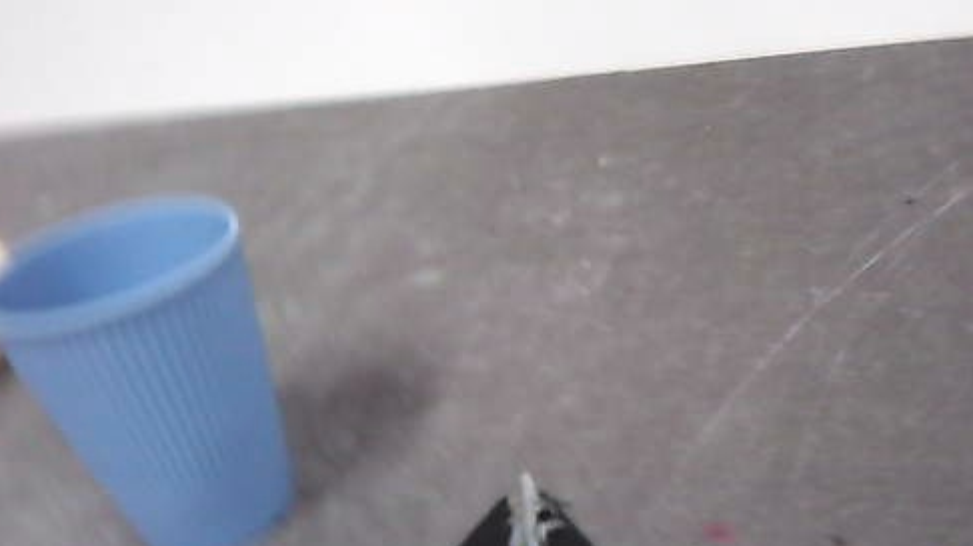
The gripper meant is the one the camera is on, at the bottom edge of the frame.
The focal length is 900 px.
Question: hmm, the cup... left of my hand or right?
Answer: Left

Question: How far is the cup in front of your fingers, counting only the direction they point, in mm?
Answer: 136mm

